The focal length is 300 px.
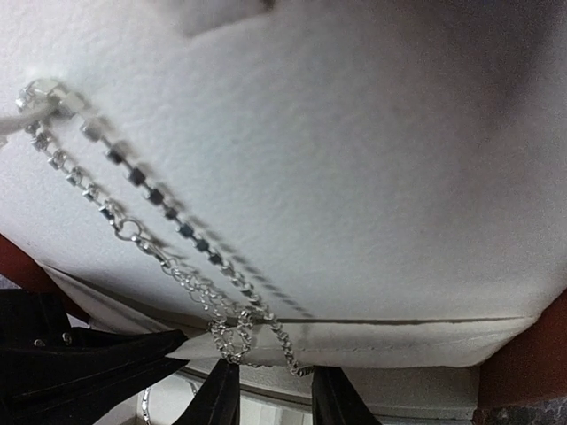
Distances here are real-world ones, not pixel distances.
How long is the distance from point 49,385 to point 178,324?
6.0cm

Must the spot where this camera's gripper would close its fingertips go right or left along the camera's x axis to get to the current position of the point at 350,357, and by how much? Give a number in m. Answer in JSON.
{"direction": "right", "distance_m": 0.021}

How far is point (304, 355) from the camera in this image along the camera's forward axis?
0.084 m

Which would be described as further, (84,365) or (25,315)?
(25,315)

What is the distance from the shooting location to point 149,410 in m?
0.190

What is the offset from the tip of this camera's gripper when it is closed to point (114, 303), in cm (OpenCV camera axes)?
(-7.1, -1.3, 2.2)

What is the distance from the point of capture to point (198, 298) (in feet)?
0.283

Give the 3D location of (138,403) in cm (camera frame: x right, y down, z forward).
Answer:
(-11.0, 15.3, 19.5)

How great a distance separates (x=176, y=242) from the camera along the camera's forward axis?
6.1 centimetres

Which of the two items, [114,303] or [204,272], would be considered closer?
[204,272]

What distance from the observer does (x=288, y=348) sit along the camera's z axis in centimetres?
8.6

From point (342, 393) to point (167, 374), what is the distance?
6.9cm

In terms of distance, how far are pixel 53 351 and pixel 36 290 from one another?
0.084 metres

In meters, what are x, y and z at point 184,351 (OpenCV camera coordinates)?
(-0.034, 0.052, 0.102)

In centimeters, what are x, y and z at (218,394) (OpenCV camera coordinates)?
(-1.5, 4.7, 6.9)

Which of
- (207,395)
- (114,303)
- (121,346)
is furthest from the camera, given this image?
(114,303)

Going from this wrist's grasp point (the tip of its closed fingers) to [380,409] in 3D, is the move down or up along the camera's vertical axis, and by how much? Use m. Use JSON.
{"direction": "down", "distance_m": 0.020}

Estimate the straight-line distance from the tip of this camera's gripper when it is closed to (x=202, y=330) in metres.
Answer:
0.035

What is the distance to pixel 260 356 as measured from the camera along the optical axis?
0.091m

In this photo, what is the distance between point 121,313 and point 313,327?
3.49 inches

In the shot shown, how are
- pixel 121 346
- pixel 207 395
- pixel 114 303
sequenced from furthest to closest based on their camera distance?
pixel 114 303
pixel 121 346
pixel 207 395

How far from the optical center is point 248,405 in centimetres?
14.7

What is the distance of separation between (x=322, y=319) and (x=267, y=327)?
0.019 meters

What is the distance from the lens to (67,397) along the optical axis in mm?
78

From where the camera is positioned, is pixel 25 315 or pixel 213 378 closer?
pixel 213 378

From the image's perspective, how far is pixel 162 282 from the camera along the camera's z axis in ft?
0.269
